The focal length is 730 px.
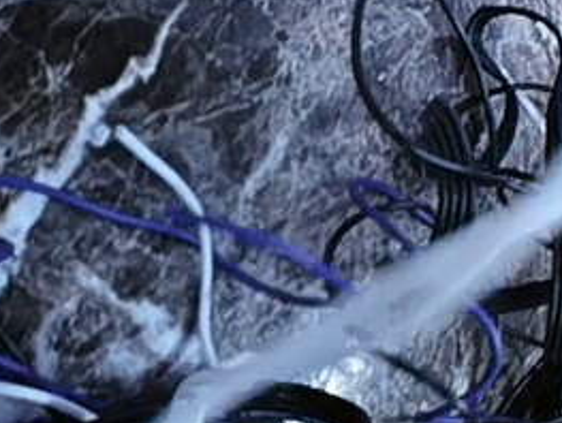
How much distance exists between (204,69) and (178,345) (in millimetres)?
56

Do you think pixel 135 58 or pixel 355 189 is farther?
pixel 355 189

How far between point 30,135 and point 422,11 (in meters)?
0.11

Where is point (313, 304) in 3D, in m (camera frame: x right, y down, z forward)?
(0.007, 0.019, 0.147)

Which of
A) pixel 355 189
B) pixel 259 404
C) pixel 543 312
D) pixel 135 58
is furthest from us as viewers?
pixel 543 312

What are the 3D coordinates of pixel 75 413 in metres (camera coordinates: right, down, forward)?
(-0.032, 0.034, 0.114)

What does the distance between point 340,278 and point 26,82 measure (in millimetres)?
74

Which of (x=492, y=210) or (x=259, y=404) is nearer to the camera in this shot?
(x=259, y=404)

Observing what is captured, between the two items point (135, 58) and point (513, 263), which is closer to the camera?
point (135, 58)

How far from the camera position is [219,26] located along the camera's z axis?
15.2cm

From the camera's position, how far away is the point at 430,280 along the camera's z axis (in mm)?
164

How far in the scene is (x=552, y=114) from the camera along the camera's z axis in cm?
17.9

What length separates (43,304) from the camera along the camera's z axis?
0.12 metres

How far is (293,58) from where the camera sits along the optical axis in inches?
6.30

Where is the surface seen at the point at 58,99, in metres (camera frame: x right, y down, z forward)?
(-0.041, -0.020, 0.129)

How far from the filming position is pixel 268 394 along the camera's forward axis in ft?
0.37

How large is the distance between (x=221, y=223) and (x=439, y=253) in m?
0.06

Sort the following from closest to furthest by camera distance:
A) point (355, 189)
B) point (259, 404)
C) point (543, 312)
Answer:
point (259, 404)
point (355, 189)
point (543, 312)

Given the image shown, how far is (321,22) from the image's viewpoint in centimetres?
16.7

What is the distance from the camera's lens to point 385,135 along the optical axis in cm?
16.9

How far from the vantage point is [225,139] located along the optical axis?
146 millimetres

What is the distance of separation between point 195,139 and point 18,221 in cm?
3.9
